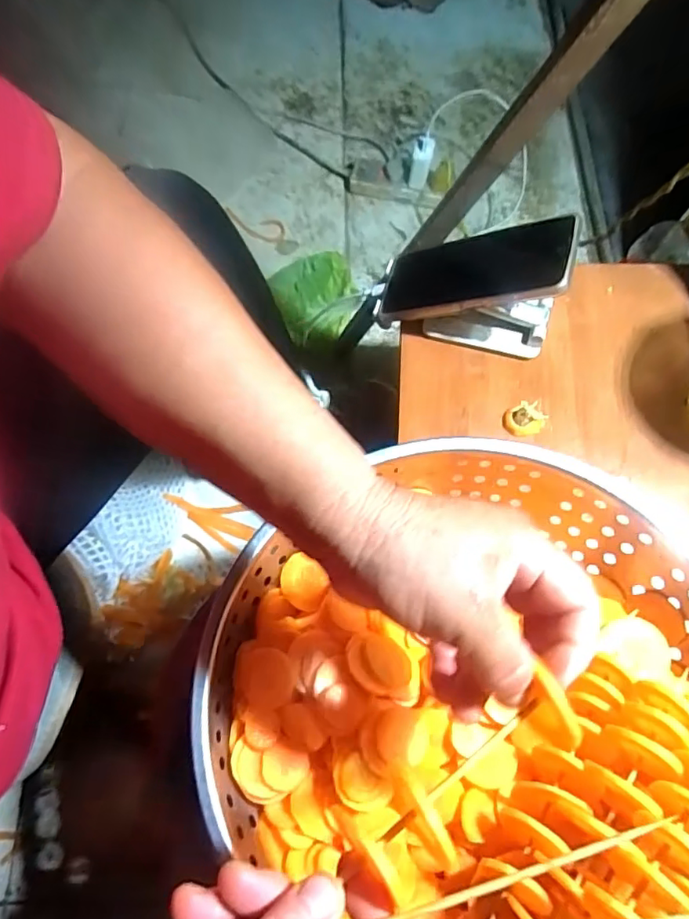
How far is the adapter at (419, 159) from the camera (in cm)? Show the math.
Opposite edges: (426, 134), (415, 190)
Real size ≈ 8.9 cm
Size in the image = √((426 - 415)² + (190 - 134)²) = 57 px
Focal length ≈ 540 px
Depth = focal length × real size / size in the image = 540 × 8.9 / 57 = 84.3 cm
